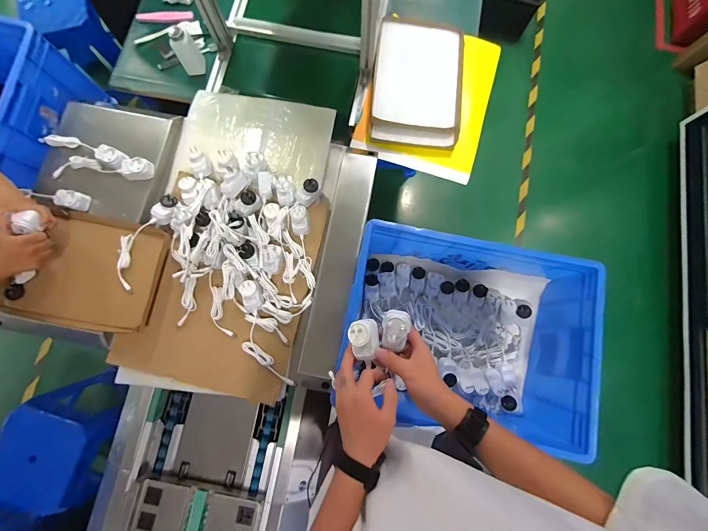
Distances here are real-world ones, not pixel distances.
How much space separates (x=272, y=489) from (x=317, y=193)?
0.821 metres

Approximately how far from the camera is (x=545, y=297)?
84.7 centimetres

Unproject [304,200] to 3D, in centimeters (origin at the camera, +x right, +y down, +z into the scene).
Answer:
(-12.6, -16.6, 78.7)

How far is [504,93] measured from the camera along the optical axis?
63.31 inches

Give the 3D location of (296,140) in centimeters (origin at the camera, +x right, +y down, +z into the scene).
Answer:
(-15.7, -34.1, 84.6)

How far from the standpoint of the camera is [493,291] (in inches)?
35.23

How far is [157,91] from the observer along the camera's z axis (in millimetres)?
919

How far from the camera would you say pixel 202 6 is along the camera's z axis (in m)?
0.811

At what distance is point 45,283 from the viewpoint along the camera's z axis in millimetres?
742

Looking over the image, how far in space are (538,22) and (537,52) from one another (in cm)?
18.7

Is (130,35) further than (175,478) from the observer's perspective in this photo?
Yes

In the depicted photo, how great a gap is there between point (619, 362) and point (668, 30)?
6.509 ft

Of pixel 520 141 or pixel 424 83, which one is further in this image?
pixel 520 141

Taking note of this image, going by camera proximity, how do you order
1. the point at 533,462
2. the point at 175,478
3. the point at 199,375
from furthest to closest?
the point at 175,478 > the point at 199,375 > the point at 533,462

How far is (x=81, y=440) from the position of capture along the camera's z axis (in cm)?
106.3

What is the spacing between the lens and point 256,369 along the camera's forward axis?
74.0 centimetres

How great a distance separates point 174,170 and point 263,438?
2.571 feet

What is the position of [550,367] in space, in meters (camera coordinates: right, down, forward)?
(0.501, 0.261, 0.789)

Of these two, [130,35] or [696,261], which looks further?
[696,261]

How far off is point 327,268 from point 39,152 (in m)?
0.799

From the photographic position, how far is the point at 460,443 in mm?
459

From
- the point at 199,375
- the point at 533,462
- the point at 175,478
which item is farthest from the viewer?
the point at 175,478

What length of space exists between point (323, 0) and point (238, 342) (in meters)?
1.251
